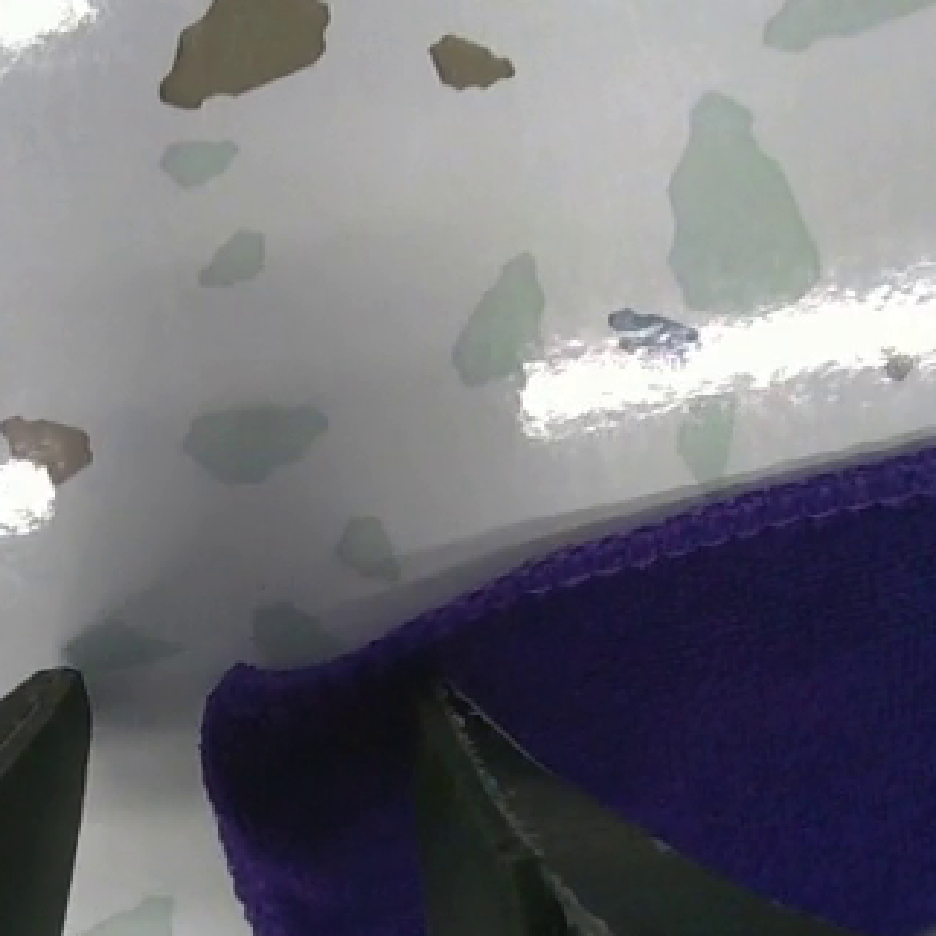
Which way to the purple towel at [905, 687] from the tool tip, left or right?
right
